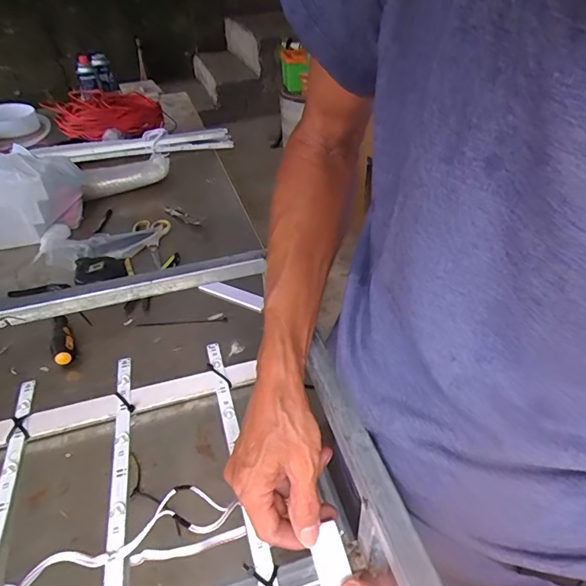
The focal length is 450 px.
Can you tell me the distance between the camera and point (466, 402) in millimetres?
260

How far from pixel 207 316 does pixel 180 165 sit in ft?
1.942

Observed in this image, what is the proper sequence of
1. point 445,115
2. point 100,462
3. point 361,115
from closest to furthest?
point 445,115, point 361,115, point 100,462

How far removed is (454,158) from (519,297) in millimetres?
75

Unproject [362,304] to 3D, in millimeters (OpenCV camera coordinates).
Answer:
(55, 9, 355)

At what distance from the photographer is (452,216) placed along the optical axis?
223 millimetres

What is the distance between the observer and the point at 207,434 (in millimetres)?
568

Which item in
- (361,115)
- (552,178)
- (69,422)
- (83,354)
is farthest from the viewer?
(83,354)

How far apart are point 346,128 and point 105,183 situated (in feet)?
2.633

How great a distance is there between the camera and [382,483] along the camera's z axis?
11.74 inches

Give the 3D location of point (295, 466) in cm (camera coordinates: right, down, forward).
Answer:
(0.2, 13.0, 33.7)

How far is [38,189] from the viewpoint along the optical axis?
0.856m

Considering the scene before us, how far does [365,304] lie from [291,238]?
0.096 metres

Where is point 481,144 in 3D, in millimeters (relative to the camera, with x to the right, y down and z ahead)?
(84, -67, 201)

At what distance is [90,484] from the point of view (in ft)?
1.735

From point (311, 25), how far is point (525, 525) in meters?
0.355

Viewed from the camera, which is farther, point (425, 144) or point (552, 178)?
point (425, 144)

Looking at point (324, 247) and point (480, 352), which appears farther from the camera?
point (324, 247)

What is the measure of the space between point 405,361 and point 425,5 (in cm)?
20.6

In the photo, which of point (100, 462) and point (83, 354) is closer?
point (100, 462)

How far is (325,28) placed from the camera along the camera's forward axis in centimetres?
31.3

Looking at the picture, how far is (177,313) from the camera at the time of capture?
749 mm

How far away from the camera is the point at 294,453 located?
1.101 ft
